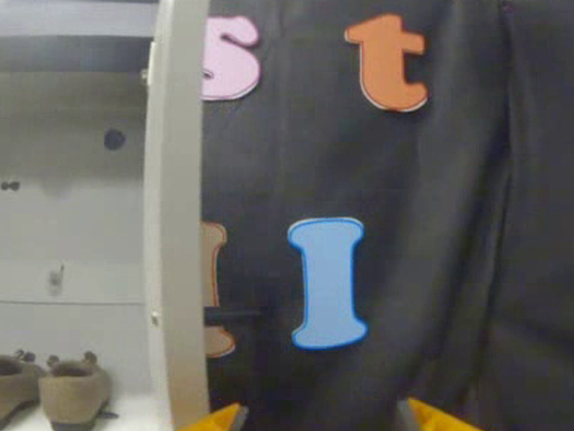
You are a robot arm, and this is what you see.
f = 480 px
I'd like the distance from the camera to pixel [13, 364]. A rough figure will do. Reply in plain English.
Pixel [13, 364] lies at roughly 56 centimeters from the camera.
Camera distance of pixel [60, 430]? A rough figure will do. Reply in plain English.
The depth at pixel [60, 430] is 47 centimeters.
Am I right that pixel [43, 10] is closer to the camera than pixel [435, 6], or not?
Yes
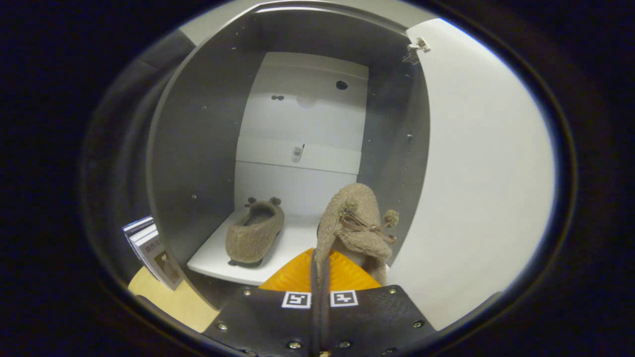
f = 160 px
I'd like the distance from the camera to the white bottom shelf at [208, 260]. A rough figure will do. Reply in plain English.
The white bottom shelf at [208, 260] lies at roughly 17 centimeters from the camera.
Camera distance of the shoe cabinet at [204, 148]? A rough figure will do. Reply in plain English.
The depth at the shoe cabinet at [204, 148] is 22 centimeters.
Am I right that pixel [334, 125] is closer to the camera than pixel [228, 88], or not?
No
